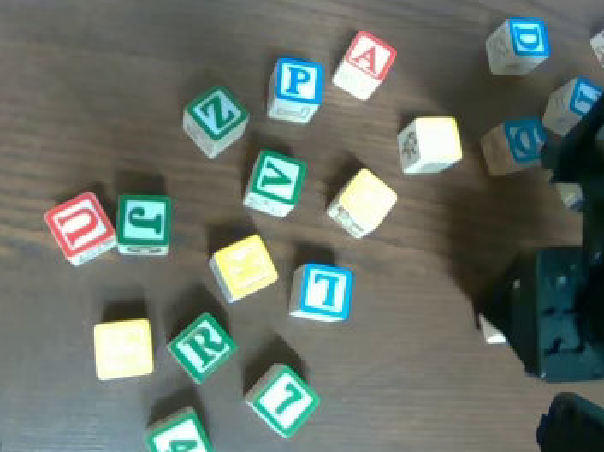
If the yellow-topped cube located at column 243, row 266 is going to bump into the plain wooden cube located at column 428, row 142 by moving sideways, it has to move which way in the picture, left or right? right
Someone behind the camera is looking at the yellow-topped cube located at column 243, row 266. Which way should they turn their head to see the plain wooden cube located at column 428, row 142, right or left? right
